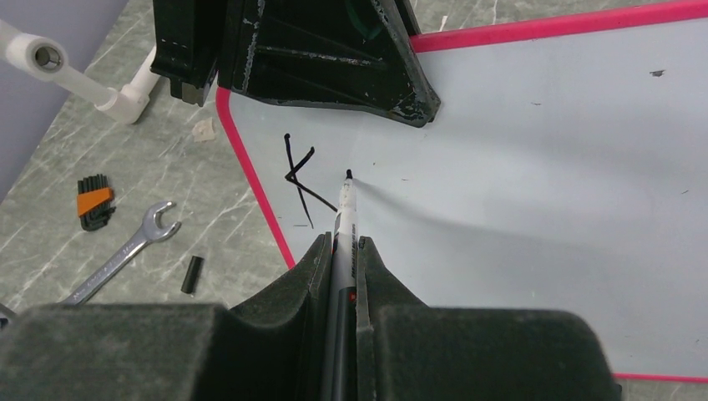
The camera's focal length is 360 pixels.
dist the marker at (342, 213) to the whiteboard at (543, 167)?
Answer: 101 mm
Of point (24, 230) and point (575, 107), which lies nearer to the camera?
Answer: point (575, 107)
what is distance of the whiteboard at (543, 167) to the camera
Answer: 177 mm
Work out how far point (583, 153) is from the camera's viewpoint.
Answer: 169 mm
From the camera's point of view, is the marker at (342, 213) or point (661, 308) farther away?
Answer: point (661, 308)
